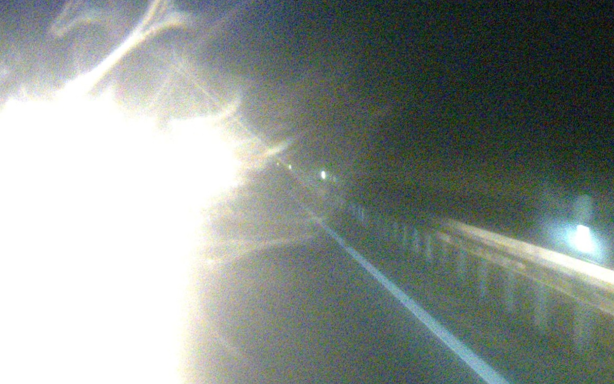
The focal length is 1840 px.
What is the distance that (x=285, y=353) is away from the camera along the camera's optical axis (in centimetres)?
1429

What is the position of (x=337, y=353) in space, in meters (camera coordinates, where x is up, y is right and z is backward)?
(-1.24, 0.23, -14.25)

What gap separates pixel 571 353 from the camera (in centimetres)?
1449

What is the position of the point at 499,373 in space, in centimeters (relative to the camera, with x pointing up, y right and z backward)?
(-125, 133, -1279)

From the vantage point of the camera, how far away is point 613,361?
14.0 metres

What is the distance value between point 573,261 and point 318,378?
7.94ft

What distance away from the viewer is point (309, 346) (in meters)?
14.4

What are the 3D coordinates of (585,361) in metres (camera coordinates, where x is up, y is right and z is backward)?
(-1.22, 2.01, -13.36)

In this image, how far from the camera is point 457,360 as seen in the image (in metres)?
13.6

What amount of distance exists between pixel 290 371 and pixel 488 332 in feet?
12.1

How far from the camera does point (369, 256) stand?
2723 centimetres

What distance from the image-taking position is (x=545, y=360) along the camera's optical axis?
13.8 meters

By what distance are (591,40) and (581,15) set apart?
345 cm

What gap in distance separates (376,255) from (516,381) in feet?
51.4

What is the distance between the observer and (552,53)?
39857mm

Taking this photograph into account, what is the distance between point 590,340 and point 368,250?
12.9 m

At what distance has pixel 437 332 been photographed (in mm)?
15660
